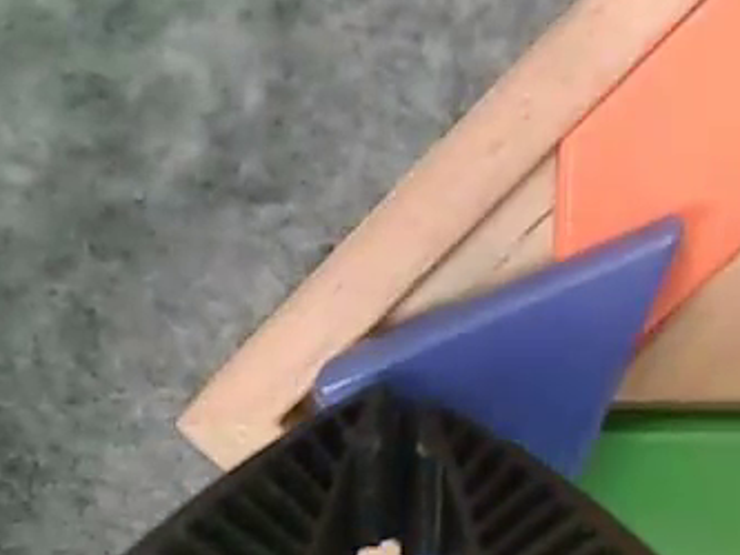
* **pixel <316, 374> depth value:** 139 millimetres
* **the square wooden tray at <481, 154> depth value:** 126 millimetres
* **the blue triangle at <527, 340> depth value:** 125 millimetres
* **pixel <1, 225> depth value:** 140 millimetres
